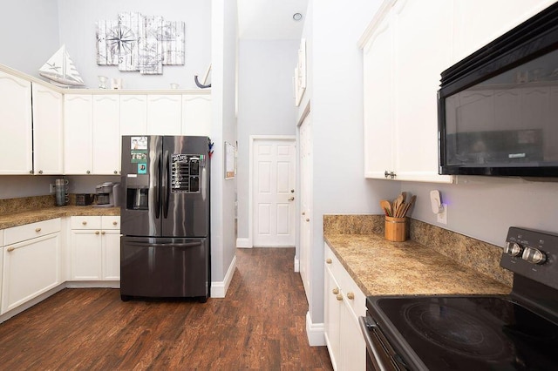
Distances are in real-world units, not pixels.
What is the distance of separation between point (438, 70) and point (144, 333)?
2.79 m

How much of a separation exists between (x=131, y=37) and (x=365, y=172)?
12.3 feet

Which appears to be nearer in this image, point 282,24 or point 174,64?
point 174,64

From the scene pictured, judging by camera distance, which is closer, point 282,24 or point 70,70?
point 70,70

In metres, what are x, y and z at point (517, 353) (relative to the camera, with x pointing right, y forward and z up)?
(0.62, 0.68, -0.44)

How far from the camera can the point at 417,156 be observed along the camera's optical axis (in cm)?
123

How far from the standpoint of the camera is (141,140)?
273 centimetres

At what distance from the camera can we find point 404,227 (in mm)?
1760

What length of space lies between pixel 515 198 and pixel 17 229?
370cm

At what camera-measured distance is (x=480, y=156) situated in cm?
85

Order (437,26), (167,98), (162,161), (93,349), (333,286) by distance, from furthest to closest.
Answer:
(167,98) → (162,161) → (93,349) → (333,286) → (437,26)

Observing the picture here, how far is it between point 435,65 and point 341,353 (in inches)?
60.3

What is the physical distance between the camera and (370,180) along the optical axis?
1964 millimetres

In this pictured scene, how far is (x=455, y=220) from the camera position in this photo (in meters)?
1.40

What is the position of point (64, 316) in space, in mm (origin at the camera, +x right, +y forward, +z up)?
(-2066, 2512, -1262)

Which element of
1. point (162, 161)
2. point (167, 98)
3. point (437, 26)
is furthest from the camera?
point (167, 98)

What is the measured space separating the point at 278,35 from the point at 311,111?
3518 mm

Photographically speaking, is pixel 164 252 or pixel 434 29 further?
pixel 164 252

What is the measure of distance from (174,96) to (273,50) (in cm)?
247

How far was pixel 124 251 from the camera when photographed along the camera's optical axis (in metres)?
2.76

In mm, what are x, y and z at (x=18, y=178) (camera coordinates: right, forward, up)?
(-2994, 3006, 75)

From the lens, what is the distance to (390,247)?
1610 millimetres

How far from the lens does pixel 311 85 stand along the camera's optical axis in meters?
2.03
